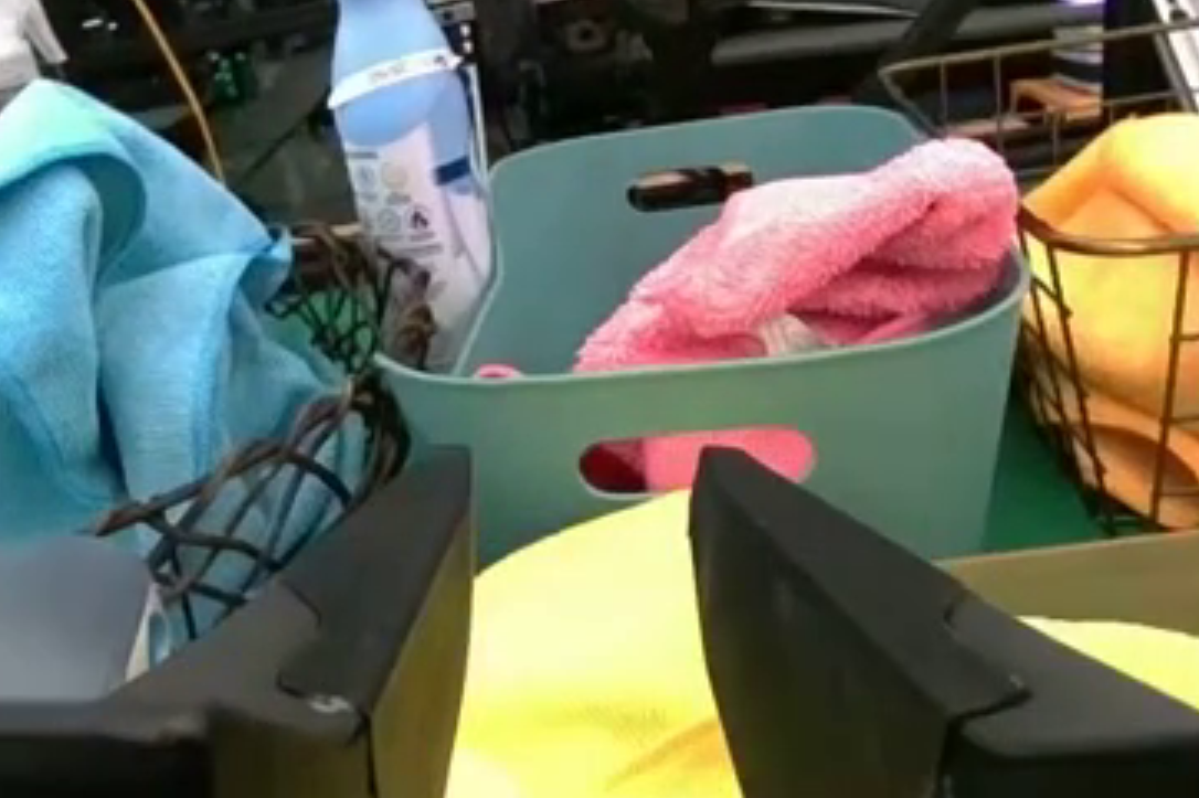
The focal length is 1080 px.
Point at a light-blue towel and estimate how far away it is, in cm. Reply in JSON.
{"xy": [74, 362], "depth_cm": 33.7}
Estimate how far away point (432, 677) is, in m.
0.079
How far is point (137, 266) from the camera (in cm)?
39.7
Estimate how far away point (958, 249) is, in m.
0.299
